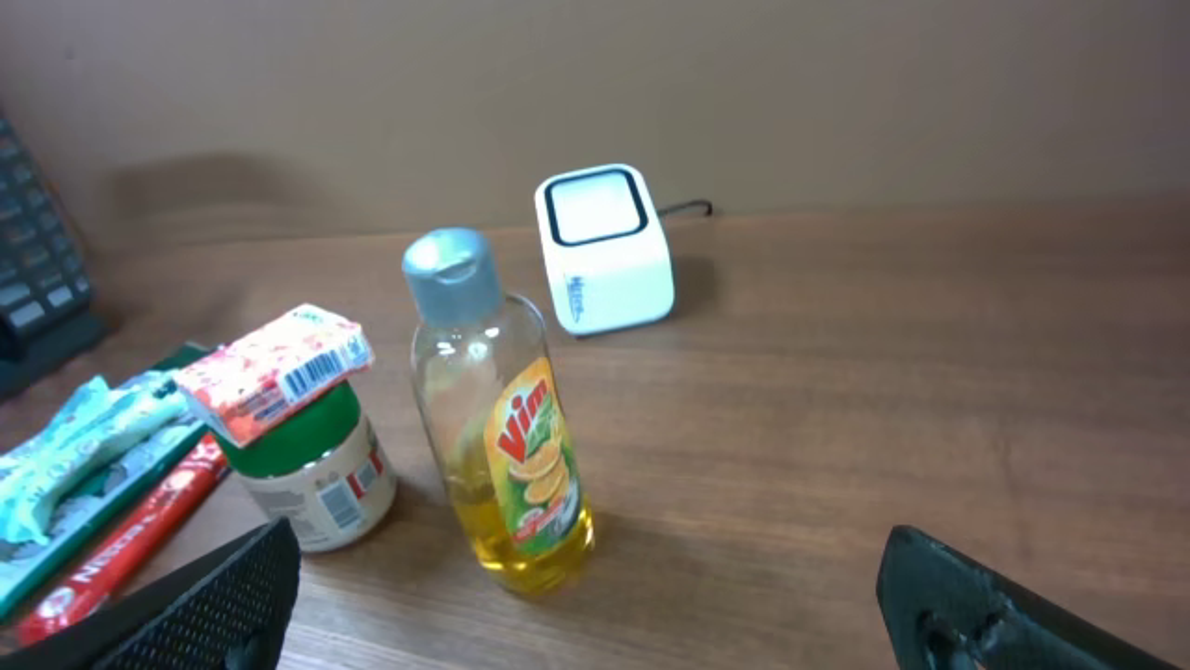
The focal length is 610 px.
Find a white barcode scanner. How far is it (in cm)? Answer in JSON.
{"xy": [608, 270], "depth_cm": 43.0}
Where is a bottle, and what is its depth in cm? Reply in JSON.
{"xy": [486, 389], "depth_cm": 21.8}
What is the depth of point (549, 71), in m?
0.57
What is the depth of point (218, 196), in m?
0.78
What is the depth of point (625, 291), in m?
0.44
